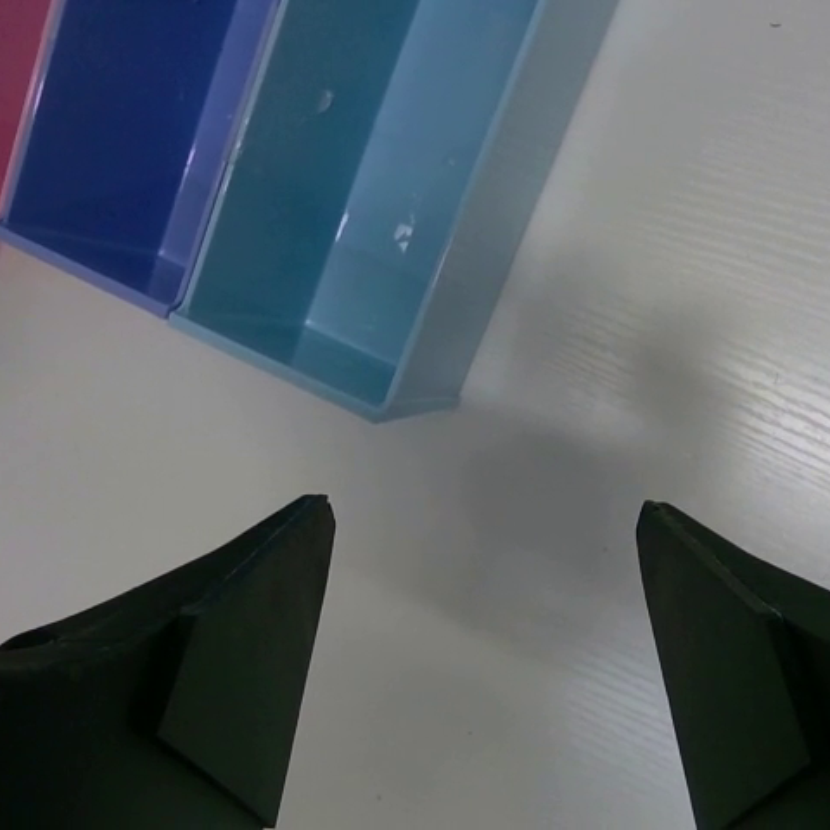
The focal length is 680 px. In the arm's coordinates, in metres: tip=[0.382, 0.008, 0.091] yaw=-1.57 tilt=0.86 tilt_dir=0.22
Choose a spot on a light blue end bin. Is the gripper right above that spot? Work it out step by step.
Light blue end bin: pixel (403, 130)
Going straight down, the gripper lands at: (552, 475)
Gap right in the image ≈ -0.053 m
Gap up in the image ≈ 0.129 m
Image right, in the arm's axes = (cos(yaw), sin(yaw)) = (cos(-1.57), sin(-1.57)) = (0.001, -1.000)
Image up, in the arm's axes = (-sin(yaw), cos(yaw)) = (1.000, 0.001)
Move = gap right · image right + gap up · image up = -0.053 · (0.001, -1.000) + 0.129 · (1.000, 0.001) = (0.129, 0.053) m
Goal = tip + move = (0.382, 0.008) + (0.129, 0.053) = (0.511, 0.061) m
Distance to move = √(0.129² + 0.053²) = 0.139 m
Lined up (within 0.02 m)? 0.139 ≥ 0.02, so no
